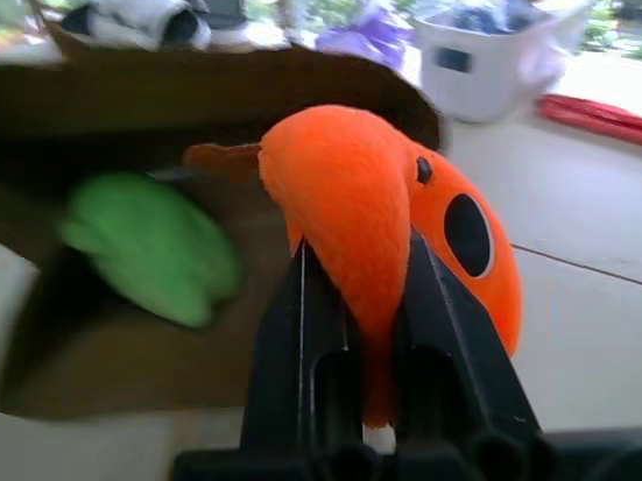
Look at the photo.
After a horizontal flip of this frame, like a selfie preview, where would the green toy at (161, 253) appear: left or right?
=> right
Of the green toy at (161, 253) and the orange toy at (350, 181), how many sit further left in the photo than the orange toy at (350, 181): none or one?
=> one
